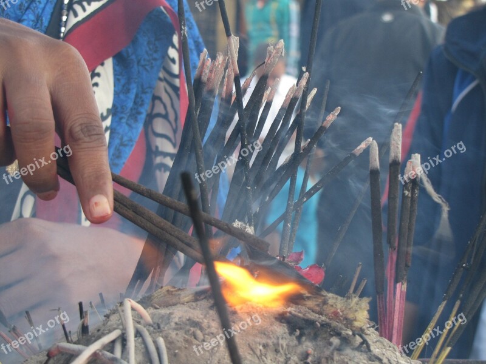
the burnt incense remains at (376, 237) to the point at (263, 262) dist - 7.0 cm
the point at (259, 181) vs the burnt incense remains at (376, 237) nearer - The burnt incense remains at (376, 237)
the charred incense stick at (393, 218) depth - 40.8 cm
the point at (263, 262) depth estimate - 39.9 cm
